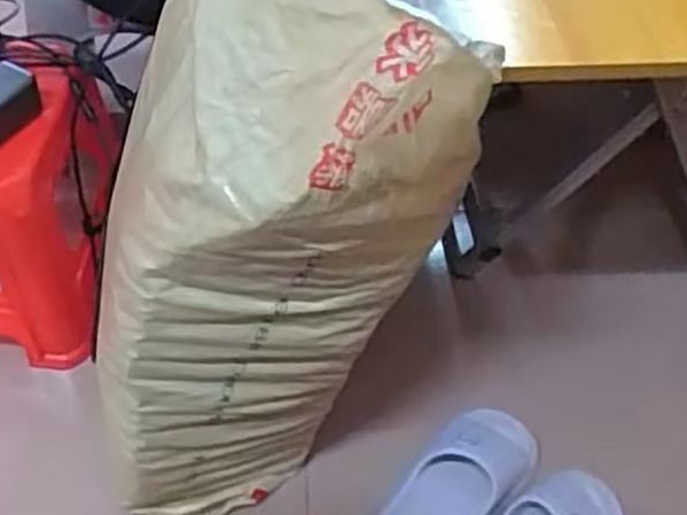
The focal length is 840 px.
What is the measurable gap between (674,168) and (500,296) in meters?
0.29

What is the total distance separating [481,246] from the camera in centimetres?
111.3

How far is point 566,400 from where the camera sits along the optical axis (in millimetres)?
1114

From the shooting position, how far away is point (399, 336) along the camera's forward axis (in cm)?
116.3

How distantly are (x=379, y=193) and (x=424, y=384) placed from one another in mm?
611

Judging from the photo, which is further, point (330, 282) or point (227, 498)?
point (227, 498)

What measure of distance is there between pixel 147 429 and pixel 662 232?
31.25 inches

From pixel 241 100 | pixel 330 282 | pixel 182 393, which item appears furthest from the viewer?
pixel 182 393

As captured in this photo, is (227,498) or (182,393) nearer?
(182,393)

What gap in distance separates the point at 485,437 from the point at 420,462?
74 millimetres

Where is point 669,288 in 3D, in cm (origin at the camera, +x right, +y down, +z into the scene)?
(42.3, 3.4, 115.7)

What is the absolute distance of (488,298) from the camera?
1156 millimetres

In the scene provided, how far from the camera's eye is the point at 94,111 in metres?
0.93

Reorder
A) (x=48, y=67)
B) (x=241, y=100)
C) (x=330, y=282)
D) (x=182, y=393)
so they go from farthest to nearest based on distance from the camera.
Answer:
(x=48, y=67)
(x=182, y=393)
(x=330, y=282)
(x=241, y=100)

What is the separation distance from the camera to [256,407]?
2.636ft

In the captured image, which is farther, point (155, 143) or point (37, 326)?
point (37, 326)

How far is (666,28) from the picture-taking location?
907 mm

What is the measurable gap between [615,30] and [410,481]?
0.53m

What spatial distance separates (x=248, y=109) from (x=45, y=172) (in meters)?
0.49

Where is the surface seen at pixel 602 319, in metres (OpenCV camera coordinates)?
(0.331, 0.074, 1.140)

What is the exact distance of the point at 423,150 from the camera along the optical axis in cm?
57.8

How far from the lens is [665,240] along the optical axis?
1.25m

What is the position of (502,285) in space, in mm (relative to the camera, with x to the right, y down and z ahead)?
(209, 32, 1158)
